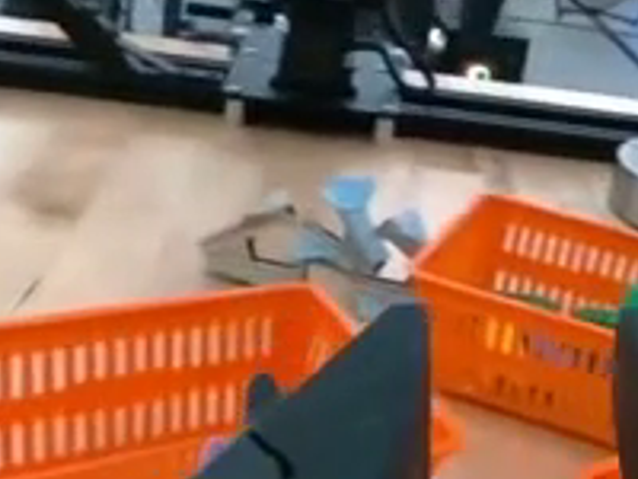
What distance separates pixel (x=566, y=375) from pixel (x=349, y=375)? Answer in mm.
Answer:
351 millimeters.
Out of pixel (x=566, y=375) and pixel (x=192, y=202), which is closer in?
Answer:
Pixel (x=566, y=375).
Need depth of pixel (x=349, y=375) from the camera. Answer in mm.
Answer:
86 millimeters.
Tell me the distance from the viewpoint to pixel (x=559, y=365). Answer in mm.
Answer:
419 millimeters.
Report the depth value at pixel (x=566, y=471). Answer in mm.
Answer:
404 millimeters.
Of pixel (x=33, y=387) and pixel (x=566, y=391), which is a longer way from the camera?
Answer:
Pixel (x=566, y=391).
